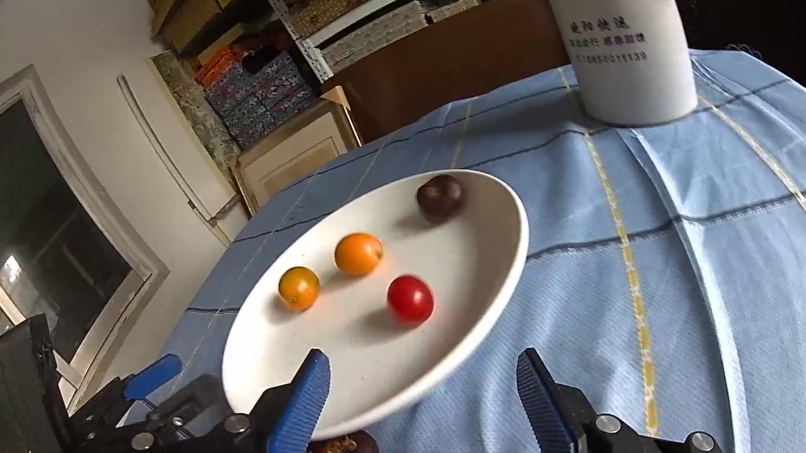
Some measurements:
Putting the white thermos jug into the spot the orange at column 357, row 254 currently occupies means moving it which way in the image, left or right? left
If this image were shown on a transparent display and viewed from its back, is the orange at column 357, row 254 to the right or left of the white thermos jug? right
